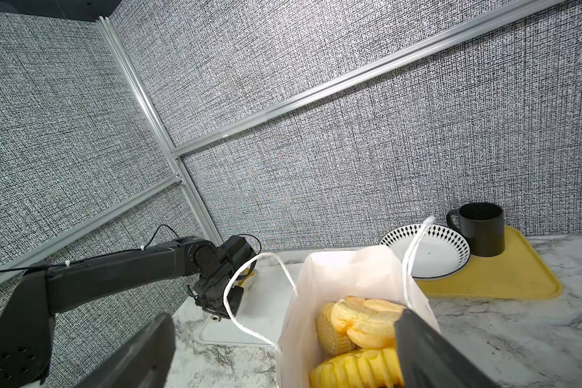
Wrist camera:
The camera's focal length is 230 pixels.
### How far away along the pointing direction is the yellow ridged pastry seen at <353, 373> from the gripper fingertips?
About 86 mm along the axis.

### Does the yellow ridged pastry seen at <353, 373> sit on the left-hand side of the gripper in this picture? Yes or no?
no

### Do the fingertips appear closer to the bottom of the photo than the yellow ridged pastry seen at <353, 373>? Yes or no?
No.

